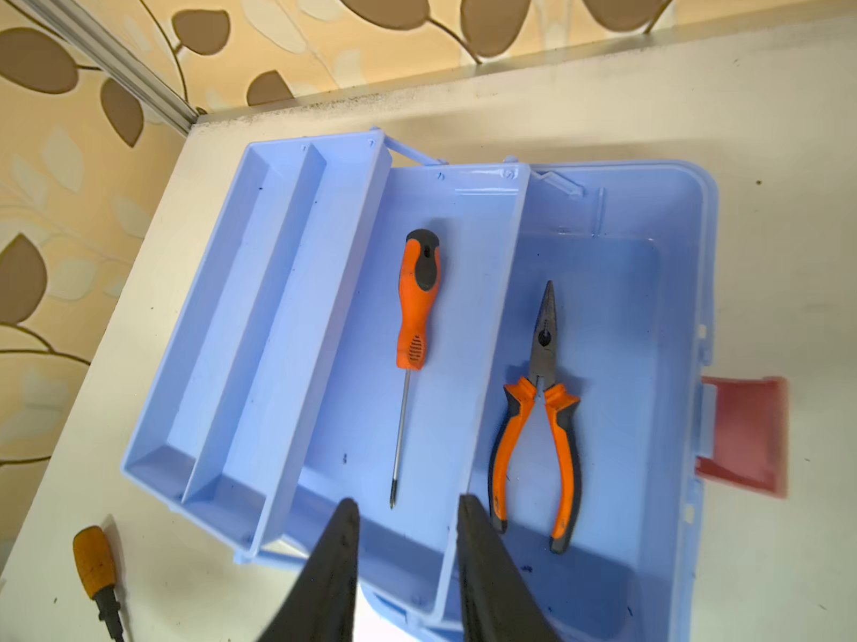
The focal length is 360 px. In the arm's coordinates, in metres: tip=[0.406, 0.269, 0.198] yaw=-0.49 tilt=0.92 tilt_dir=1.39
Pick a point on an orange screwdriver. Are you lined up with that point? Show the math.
Orange screwdriver: at (417, 299)
Going straight down, the gripper lands at: (498, 489)
Offset right in the image ≈ -0.026 m
Offset up in the image ≈ 0.103 m
Image right, in the arm's axes = (cos(yaw), sin(yaw)) = (cos(-0.49), sin(-0.49)) = (0.882, -0.471)
Image up, in the arm's axes = (-sin(yaw), cos(yaw)) = (0.471, 0.882)
Move = offset right * image right + offset up * image up = -0.026 * (0.882, -0.471) + 0.103 * (0.471, 0.882) = (0.026, 0.103) m
Goal = tip + move = (0.406, 0.269) + (0.026, 0.103) = (0.432, 0.372) m
Distance to move = sqrt(0.026^2 + 0.103^2) = 0.106 m
Lined up (within 0.02 m)? 0.106 >= 0.02, so no
